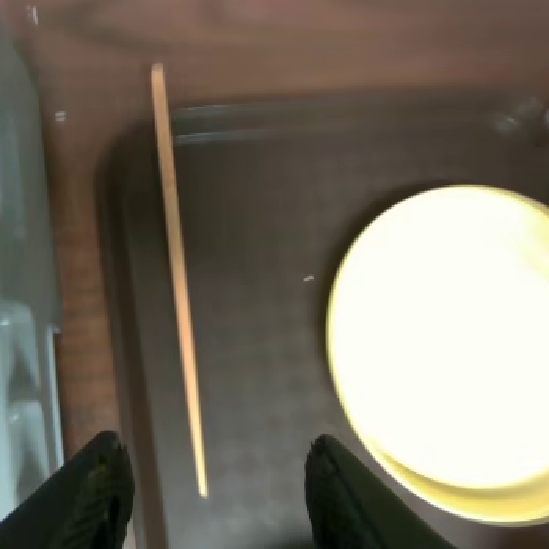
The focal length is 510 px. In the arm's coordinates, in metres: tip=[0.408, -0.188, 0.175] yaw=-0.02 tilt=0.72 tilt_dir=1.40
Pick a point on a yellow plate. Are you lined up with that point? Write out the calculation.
Yellow plate: at (490, 364)
Spot straight below the gripper: (169, 427)
Gap right in the image ≈ 0.184 m
Gap up in the image ≈ 0.037 m
Image right, in the arm's axes = (cos(yaw), sin(yaw)) = (cos(-0.02), sin(-0.02)) = (1.000, -0.020)
Image up, in the arm's axes = (-sin(yaw), cos(yaw)) = (0.020, 1.000)
Move = gap right × image right + gap up × image up = 0.184 × (1.000, -0.020) + 0.037 × (0.020, 1.000) = (0.185, 0.033) m
New position = tip + move = (0.408, -0.188) + (0.185, 0.033) = (0.593, -0.155) m
Length of the move = √(0.185² + 0.033²) = 0.188 m
Lined up (within 0.02 m)? 0.188 ≥ 0.02, so no
